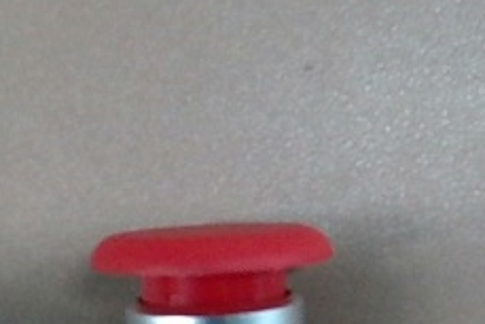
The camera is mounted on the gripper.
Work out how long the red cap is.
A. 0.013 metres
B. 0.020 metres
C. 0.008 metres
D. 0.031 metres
D
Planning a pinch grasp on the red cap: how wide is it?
0.015 metres
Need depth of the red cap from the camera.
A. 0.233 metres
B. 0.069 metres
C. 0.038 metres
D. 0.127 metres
D
